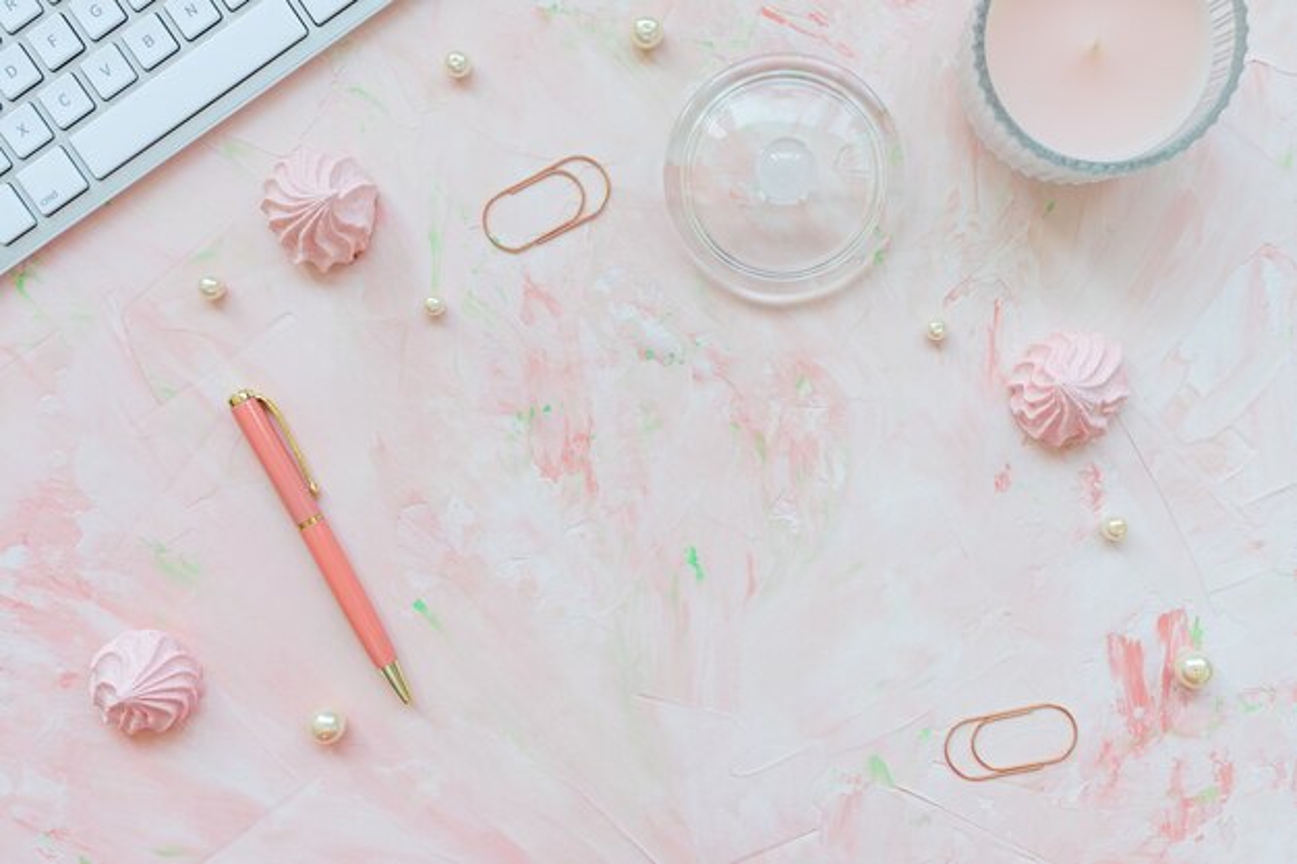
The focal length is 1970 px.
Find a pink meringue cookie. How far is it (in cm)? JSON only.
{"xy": [320, 208], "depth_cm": 70.7}
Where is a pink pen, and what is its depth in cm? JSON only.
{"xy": [313, 527], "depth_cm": 72.0}
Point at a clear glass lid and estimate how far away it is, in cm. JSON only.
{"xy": [784, 177], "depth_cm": 73.1}
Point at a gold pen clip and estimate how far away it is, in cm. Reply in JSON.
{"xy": [282, 432], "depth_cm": 72.8}
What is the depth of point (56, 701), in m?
0.728
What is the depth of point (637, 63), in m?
0.728
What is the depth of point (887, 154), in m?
0.731
